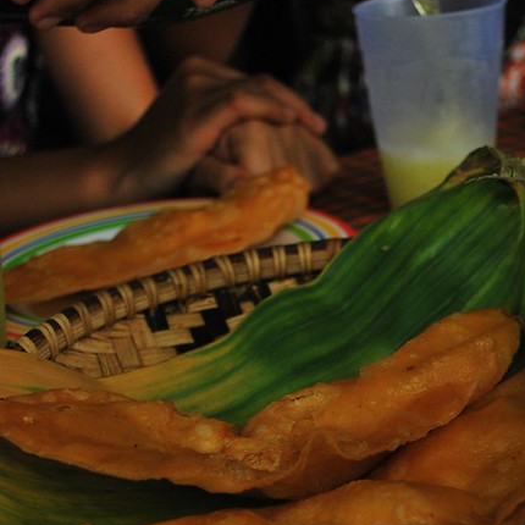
What's the depth to the plastic cup at column 431, row 82?
82.5cm
What's the z-distance of the crispy empanada crust at column 375, row 512 from the camera?
54.4cm
Give me the depth of the woven bamboo tray at column 171, row 309.
69.0cm
